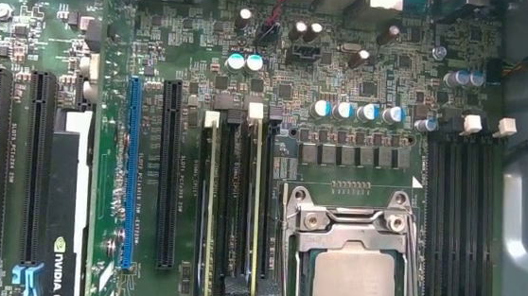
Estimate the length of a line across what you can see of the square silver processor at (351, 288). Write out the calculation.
Actual size ≈ 4.3 cm
Edges: (312, 288), (394, 288)
Size in the image = 394 − 312 = 82 px
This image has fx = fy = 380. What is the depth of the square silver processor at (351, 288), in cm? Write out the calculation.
Distance = focal length × actual size ÷ size in the image = 380 × 4.3 ÷ 82 = 19.9 cm
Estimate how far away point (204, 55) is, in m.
0.192
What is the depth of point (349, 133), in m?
0.199
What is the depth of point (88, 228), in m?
0.117
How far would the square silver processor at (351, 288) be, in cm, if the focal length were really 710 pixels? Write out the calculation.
Distance = focal length × actual size ÷ size in the image = 710 × 4.3 ÷ 82 = 37.2 cm
